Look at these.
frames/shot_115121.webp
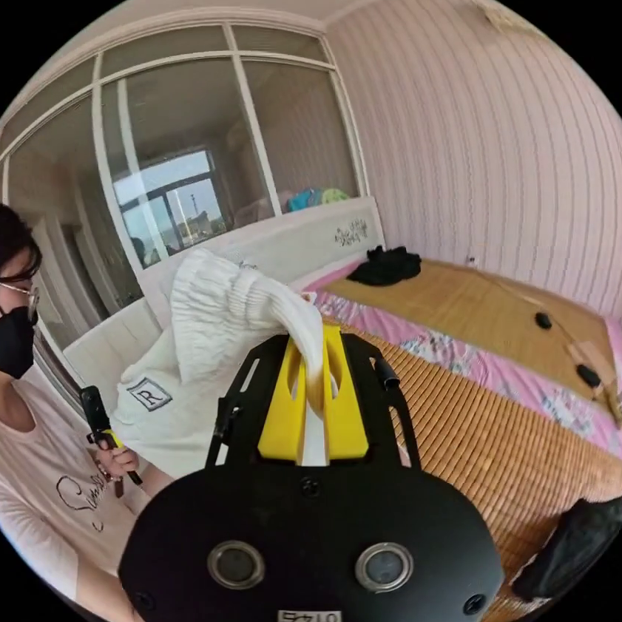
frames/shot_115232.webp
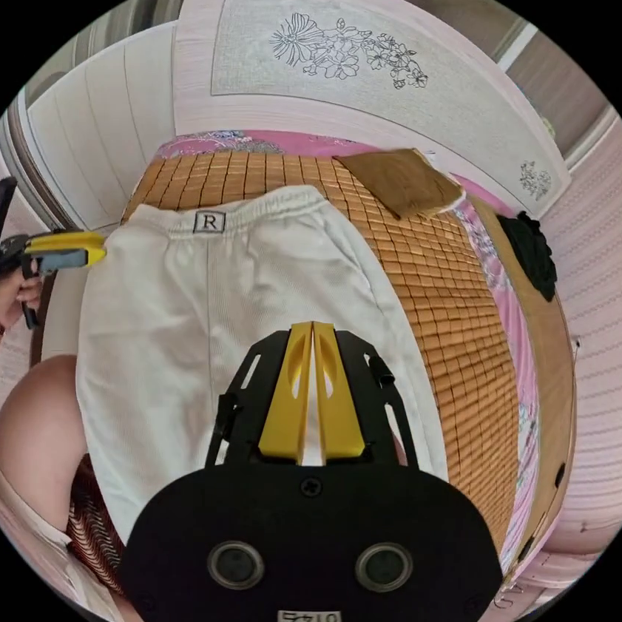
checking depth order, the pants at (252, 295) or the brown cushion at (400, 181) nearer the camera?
pants

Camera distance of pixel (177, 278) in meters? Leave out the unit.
0.2

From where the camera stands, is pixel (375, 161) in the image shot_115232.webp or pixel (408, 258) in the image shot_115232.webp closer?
pixel (408, 258) in the image shot_115232.webp

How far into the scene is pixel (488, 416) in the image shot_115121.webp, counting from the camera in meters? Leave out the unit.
0.4

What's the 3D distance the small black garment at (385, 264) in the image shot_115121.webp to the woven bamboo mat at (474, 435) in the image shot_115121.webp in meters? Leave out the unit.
1.2

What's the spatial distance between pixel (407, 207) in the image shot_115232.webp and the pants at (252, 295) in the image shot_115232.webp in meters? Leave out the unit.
0.4

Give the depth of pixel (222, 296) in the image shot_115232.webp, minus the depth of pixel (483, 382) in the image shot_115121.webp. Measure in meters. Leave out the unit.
-0.3

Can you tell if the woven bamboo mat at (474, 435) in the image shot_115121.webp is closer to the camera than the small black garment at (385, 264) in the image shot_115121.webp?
yes

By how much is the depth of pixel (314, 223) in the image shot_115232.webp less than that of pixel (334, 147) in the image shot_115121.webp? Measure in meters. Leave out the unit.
1.3

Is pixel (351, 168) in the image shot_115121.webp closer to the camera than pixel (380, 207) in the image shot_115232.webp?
no

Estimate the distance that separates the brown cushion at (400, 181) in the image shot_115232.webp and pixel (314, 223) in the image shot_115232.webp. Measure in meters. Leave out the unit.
0.3

